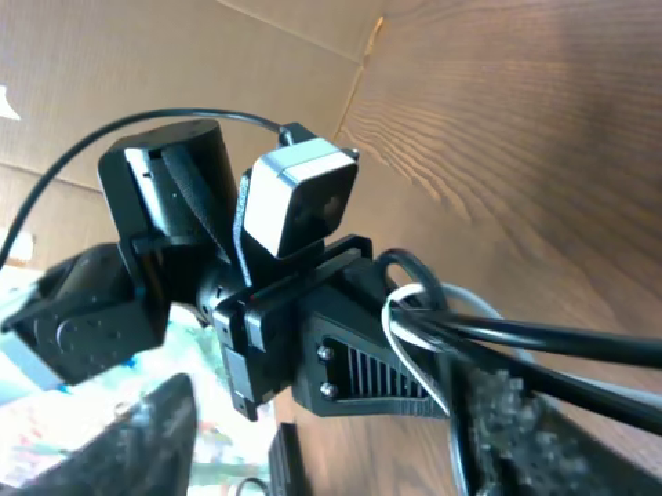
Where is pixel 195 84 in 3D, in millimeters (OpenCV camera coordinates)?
(-240, -289, 782)

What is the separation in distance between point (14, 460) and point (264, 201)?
1.201 metres

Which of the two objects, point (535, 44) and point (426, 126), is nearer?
point (535, 44)

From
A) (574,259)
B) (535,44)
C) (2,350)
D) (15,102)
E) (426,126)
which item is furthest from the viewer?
(15,102)

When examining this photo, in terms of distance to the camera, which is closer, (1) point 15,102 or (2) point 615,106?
(2) point 615,106

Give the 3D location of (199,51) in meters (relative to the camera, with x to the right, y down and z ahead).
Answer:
(-0.227, -0.339, 0.763)

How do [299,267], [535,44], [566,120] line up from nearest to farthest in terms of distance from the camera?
[299,267] → [566,120] → [535,44]

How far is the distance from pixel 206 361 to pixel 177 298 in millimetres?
812

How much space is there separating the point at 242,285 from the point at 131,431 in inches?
6.35

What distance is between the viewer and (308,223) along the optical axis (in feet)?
0.638

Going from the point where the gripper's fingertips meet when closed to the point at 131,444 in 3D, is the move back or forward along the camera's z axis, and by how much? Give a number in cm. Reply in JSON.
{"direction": "back", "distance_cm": 2.8}

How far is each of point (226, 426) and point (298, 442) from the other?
0.563 m

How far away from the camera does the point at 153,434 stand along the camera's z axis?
2.87 inches

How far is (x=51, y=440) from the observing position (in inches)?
39.89

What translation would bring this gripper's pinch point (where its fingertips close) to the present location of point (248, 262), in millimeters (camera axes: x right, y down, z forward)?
(-36, -28, 112)

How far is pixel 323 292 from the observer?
0.680 ft

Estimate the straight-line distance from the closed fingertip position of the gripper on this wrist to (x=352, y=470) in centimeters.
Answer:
41.1

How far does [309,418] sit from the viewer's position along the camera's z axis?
59.9 cm

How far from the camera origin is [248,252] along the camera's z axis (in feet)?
0.670

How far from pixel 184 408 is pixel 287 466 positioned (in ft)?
1.794

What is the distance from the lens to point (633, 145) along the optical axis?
26.5cm

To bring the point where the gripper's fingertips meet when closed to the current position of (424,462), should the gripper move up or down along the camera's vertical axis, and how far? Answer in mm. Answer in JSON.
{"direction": "down", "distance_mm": 137}

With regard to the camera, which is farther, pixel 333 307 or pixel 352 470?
pixel 352 470

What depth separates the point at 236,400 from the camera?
0.715ft

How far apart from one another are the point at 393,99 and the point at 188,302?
0.478 meters

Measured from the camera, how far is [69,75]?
73.5 centimetres

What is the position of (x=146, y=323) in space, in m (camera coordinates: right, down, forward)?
(-0.106, 0.043, 0.254)
